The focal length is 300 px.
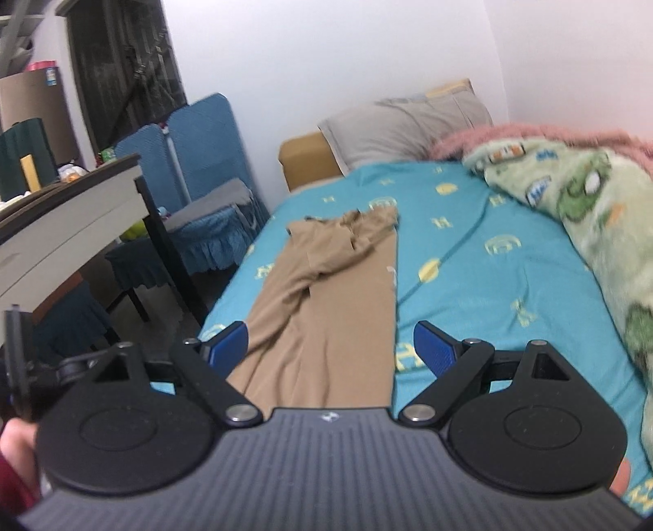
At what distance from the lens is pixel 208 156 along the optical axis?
4.462 feet

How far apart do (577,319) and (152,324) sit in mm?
1629

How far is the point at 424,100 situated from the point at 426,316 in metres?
1.018

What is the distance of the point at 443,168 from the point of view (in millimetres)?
959

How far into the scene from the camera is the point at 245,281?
0.639m

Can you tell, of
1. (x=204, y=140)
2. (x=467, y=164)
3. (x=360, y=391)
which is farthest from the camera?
(x=204, y=140)

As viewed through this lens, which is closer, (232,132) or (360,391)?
(360,391)

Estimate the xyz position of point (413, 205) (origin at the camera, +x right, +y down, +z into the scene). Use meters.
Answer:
(0.208, -0.124, 0.754)

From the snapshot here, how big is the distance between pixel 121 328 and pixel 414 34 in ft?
6.848

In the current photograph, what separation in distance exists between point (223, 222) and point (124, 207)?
17.05 inches

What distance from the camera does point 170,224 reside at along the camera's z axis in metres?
1.152

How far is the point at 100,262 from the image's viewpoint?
4.278 feet

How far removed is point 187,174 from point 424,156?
1134 mm

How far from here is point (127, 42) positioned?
46.26 inches

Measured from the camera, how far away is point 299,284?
1.679ft

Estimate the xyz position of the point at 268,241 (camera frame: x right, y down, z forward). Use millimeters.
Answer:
(-168, -33, 792)

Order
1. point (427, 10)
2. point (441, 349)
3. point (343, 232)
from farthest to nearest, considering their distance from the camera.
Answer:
1. point (427, 10)
2. point (343, 232)
3. point (441, 349)

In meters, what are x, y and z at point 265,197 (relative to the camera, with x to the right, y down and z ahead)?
(-0.339, -0.286, 1.495)

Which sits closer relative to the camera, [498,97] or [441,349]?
[441,349]

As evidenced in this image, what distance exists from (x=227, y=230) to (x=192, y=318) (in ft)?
1.627

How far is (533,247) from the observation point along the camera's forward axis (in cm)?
47.9

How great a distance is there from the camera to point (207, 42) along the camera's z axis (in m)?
1.127

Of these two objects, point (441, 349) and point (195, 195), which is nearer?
point (441, 349)
